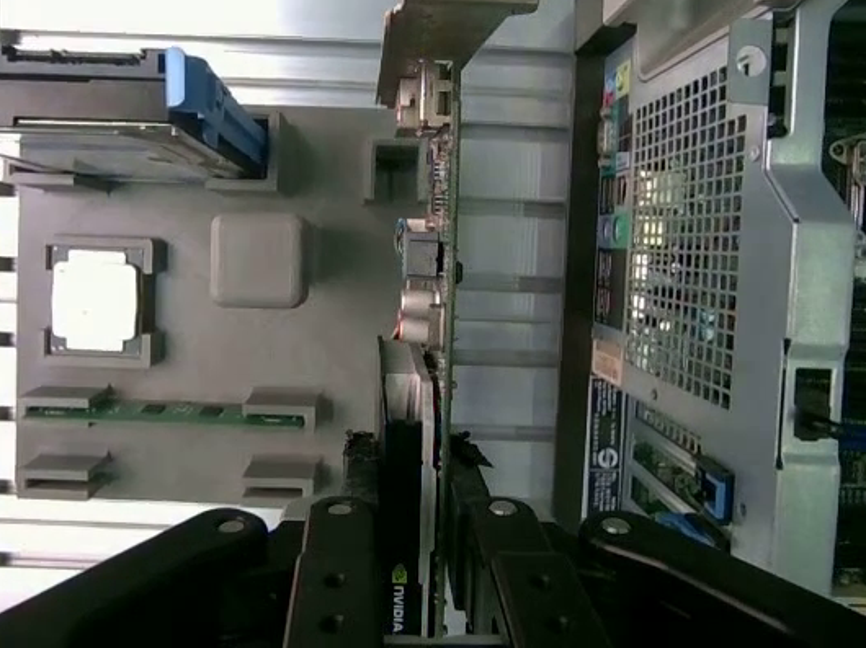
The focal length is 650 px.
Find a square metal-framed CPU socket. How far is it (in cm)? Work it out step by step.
Location: (103, 276)
Endpoints: (101, 367), (106, 238)
Span in the image = sqrt((106 - 101)^2 + (367 - 238)^2) = 129 px
Physical span: about 6.5 cm
Depth = focal length * physical span / span in the image = 650 * 6.5 / 129 = 32.8 cm
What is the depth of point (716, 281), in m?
0.209
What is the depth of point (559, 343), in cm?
32.7
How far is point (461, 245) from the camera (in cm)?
34.0
